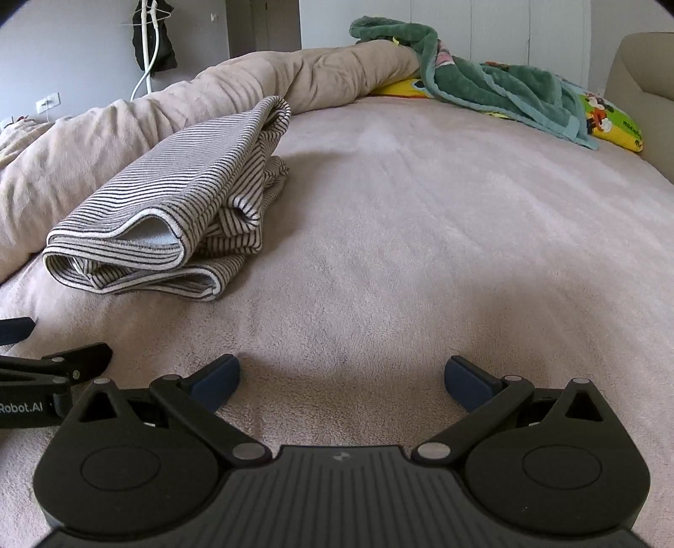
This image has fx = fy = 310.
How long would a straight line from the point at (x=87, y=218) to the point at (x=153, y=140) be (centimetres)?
21.0

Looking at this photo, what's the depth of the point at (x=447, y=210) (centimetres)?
24.8

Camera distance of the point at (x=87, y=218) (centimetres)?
17.0

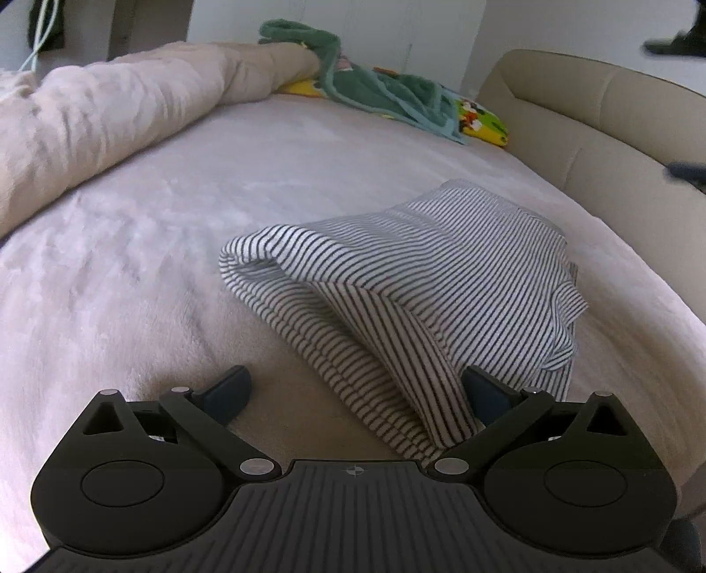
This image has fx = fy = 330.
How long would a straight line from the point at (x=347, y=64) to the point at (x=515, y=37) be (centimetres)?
117.1

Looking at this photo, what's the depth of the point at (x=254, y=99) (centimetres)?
73.9

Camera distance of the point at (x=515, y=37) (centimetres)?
130.5

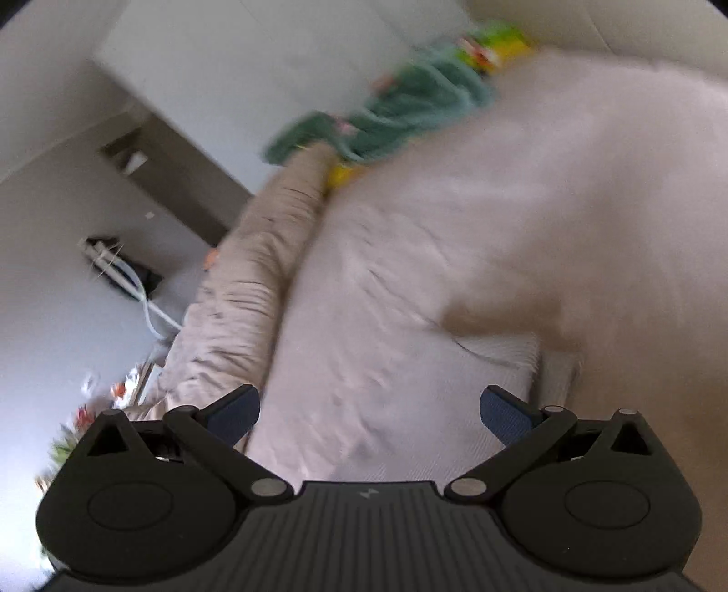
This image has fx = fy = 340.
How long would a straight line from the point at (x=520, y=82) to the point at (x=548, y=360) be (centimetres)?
83.6

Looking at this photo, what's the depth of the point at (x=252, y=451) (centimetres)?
50.2

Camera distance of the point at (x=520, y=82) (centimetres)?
71.2

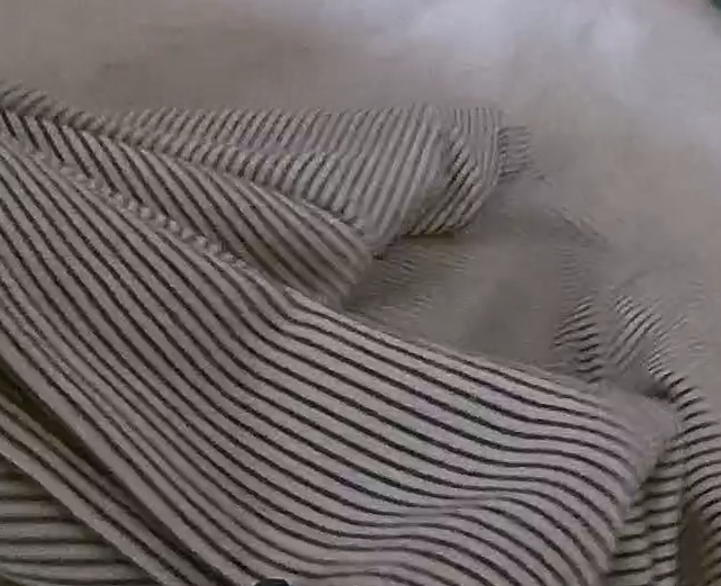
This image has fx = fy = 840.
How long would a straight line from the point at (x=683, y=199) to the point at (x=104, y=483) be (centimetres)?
33.8

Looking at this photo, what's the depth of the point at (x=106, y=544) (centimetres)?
13.4

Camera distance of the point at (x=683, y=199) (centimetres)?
39.5

